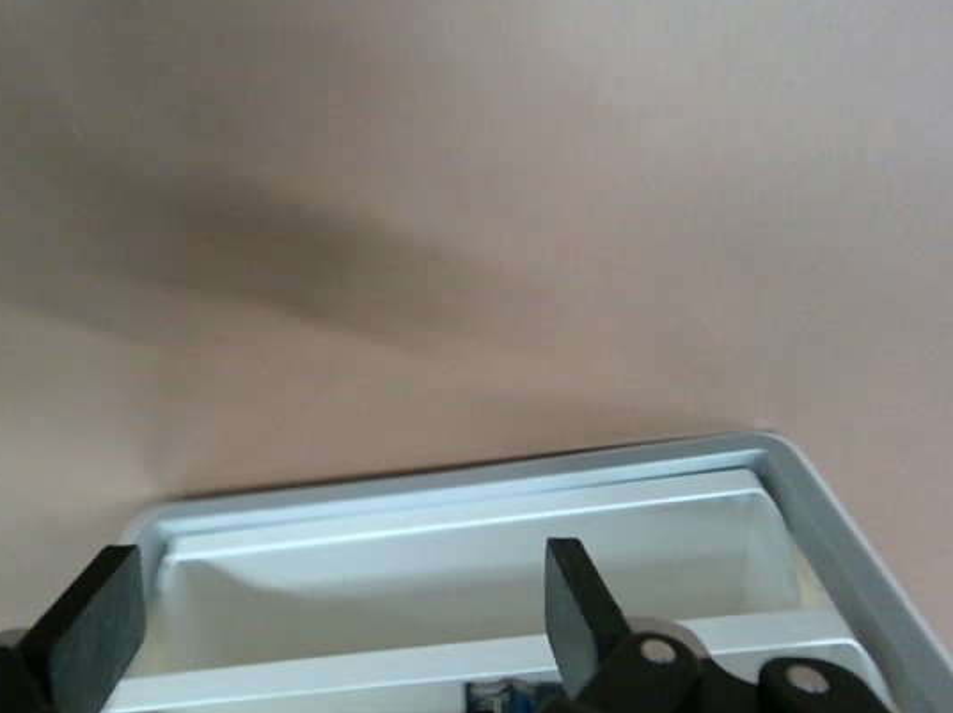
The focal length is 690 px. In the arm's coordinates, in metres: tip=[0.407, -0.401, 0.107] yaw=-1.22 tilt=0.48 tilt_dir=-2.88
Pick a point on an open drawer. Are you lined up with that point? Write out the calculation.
Open drawer: pixel (810, 485)
Going straight down, the gripper lands at: (375, 299)
Gap right in the image ~ 0.164 m
Gap up in the image ~ -0.060 m
Image right, in the arm's axes = (cos(yaw), sin(yaw)) = (cos(-1.22), sin(-1.22)) = (0.344, -0.939)
Image up, in the arm's axes = (-sin(yaw), cos(yaw)) = (0.939, 0.344)
Move = gap right * image right + gap up * image up = 0.164 * (0.344, -0.939) + (-0.060) * (0.939, 0.344) = (0.000, -0.175) m
Target = tip + move = (0.407, -0.401) + (0.000, -0.175) = (0.407, -0.576) m
Length of the move = sqrt(0.000**2 + (-0.175)**2) = 0.175 m
Lined up (within 0.02 m)? 0.175 >= 0.02, so no
